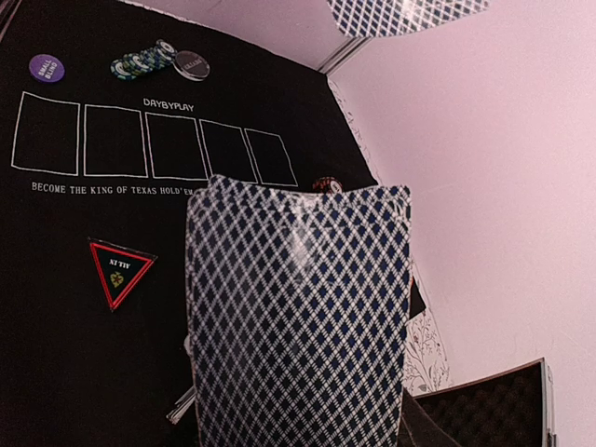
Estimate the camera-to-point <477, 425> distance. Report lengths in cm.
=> about 24.1 cm
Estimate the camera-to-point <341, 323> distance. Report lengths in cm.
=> about 6.7 cm
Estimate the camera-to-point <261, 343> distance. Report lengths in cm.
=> about 6.4 cm
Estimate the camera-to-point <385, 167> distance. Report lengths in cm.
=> about 69.2 cm
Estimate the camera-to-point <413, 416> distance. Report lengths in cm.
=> about 6.3 cm
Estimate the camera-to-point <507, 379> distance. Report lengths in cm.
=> about 25.7 cm
